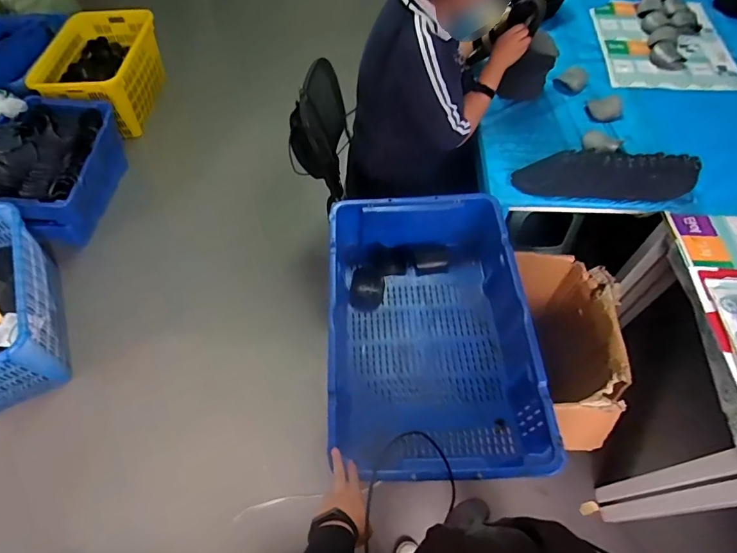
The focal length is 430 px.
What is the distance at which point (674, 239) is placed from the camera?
1.10m

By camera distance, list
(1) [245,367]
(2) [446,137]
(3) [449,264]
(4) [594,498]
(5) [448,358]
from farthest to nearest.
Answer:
(1) [245,367], (4) [594,498], (2) [446,137], (3) [449,264], (5) [448,358]

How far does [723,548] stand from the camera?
1322 mm

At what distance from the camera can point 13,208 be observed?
1.68 m

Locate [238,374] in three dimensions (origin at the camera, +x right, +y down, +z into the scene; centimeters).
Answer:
(-66.5, 49.9, 214.6)

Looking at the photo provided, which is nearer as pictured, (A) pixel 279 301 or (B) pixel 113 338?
(B) pixel 113 338

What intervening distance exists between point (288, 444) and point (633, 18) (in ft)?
7.64

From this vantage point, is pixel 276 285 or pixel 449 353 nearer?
pixel 449 353

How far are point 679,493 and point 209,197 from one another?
2194 millimetres

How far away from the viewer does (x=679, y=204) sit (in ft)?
3.77

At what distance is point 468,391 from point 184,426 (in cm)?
151.5

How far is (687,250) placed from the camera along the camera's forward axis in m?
1.07

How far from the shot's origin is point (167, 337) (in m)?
2.06

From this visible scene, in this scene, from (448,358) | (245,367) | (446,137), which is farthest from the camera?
(245,367)

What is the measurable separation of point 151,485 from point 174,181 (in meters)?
1.51

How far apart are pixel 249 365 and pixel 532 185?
1.59 metres

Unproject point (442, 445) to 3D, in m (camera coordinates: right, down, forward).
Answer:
(0.159, 0.370, 0.952)

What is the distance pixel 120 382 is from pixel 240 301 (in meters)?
0.67

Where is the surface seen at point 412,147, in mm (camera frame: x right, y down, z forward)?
(139, -423, 1422)

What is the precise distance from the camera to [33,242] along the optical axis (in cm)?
172.1

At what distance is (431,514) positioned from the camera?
4.329 ft

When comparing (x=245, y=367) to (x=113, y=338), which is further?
(x=245, y=367)

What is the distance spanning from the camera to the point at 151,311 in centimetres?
205.6
